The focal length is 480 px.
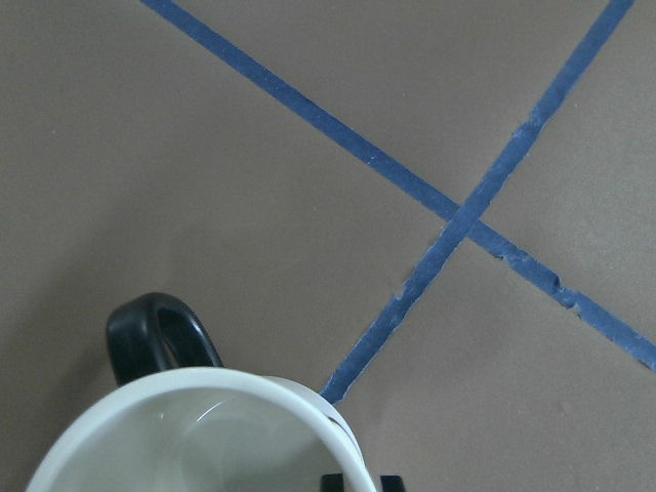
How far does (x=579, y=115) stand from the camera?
224 mm

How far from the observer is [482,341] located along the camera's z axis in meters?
0.21

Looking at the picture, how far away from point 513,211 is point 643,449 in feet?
0.37

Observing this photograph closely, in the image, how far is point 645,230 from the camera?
0.697 ft

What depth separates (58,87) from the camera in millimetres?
241

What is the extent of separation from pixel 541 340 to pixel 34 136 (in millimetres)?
259

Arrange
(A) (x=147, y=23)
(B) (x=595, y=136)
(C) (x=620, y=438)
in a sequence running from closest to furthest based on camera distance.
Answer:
(C) (x=620, y=438) → (B) (x=595, y=136) → (A) (x=147, y=23)

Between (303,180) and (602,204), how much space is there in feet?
0.45

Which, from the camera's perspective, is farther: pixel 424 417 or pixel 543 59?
pixel 543 59

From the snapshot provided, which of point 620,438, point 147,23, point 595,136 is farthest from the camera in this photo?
point 147,23

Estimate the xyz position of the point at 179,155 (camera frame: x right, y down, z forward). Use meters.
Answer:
(-0.072, -0.045, 0.231)

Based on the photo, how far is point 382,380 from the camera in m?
0.21

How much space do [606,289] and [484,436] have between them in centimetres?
8.3

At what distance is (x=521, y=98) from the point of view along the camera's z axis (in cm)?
22.8

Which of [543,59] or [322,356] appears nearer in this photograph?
[322,356]

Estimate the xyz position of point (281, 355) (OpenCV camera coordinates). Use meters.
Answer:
(-0.021, 0.047, 0.210)

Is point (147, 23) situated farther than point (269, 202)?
Yes

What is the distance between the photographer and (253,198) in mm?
225

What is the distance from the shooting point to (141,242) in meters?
0.22

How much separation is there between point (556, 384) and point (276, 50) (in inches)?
7.99

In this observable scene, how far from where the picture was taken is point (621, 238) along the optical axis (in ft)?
0.70

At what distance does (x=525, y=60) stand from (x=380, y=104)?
0.241 ft

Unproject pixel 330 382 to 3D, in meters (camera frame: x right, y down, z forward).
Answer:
(0.001, 0.059, 0.207)
